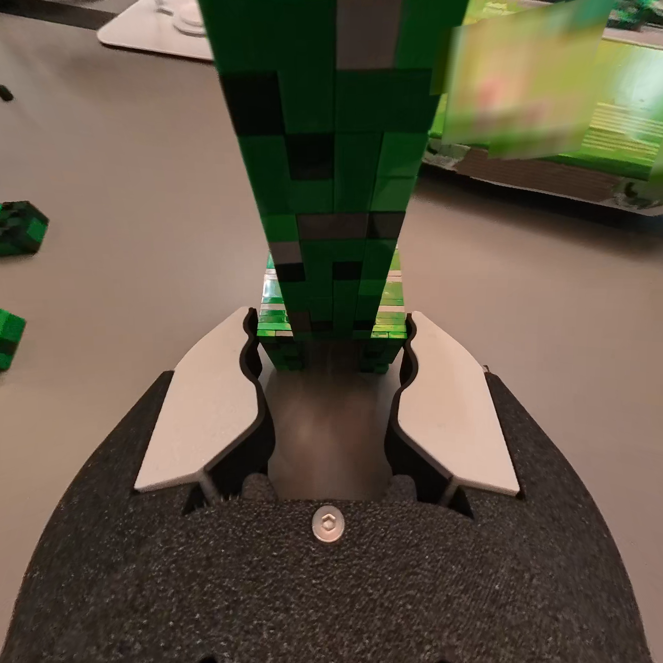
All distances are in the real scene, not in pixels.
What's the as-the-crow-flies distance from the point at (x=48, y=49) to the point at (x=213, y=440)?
Around 51.8 cm, point to point.

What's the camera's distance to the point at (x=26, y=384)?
Close to 15.7 cm.

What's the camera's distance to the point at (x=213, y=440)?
It's 6.8 cm away.

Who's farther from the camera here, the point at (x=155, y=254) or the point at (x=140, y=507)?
My answer is the point at (x=155, y=254).

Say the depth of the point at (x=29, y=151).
Its depth is about 24.1 cm.

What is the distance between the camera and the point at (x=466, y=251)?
Close to 19.9 cm.

